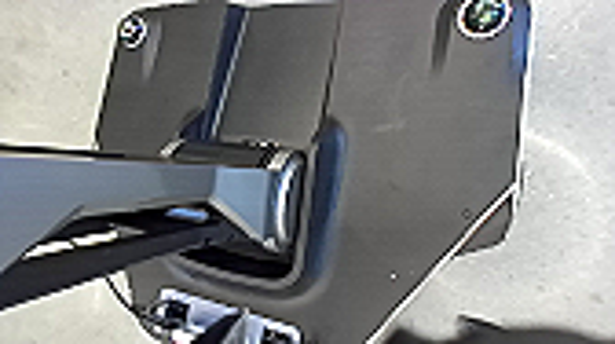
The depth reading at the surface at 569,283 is 59 centimeters.
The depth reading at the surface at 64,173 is 15 centimeters.
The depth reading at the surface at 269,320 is 42 centimeters.
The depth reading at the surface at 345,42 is 44 centimeters.
